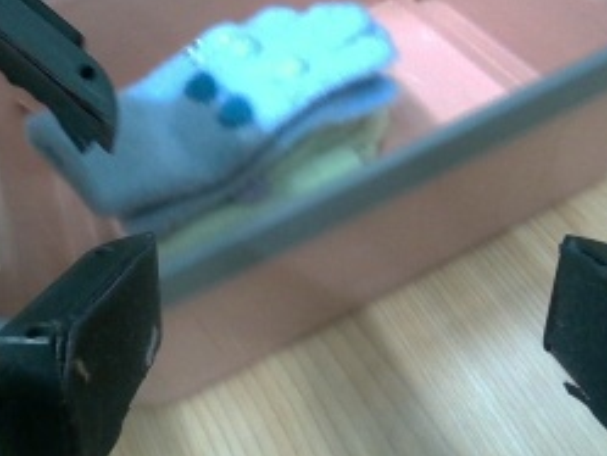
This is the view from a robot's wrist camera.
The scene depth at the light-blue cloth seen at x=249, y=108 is 19.1 centimeters.
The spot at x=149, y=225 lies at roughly 19.3 centimeters from the camera.
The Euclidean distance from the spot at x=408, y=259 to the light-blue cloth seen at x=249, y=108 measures 8.0 centimeters.
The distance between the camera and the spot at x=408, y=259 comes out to 19.9 centimeters.
